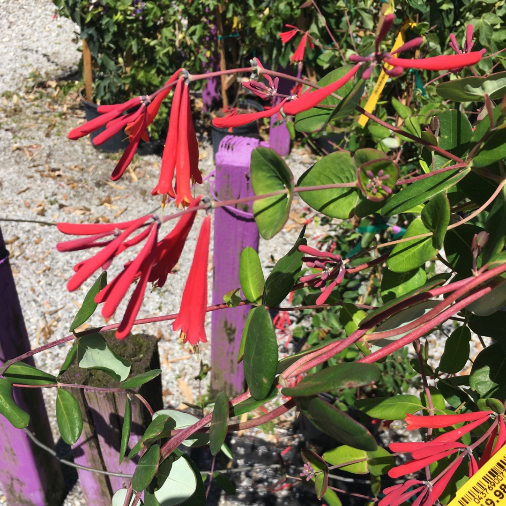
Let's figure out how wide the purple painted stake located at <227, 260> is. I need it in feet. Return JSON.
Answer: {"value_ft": 0.3}
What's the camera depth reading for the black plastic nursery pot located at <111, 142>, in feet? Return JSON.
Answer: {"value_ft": 9.3}
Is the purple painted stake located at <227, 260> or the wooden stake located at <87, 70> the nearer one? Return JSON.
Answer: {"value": "purple painted stake"}
